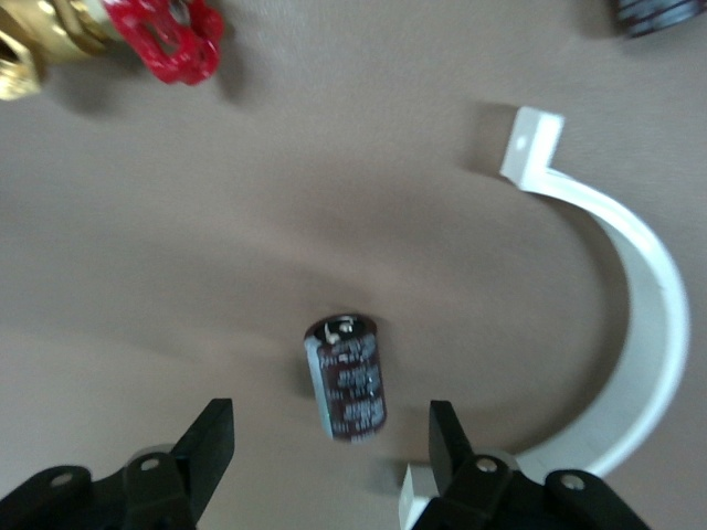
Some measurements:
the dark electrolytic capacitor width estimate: 2.9 cm.
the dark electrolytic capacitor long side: 5.4 cm.
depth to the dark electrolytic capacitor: 17.4 cm.
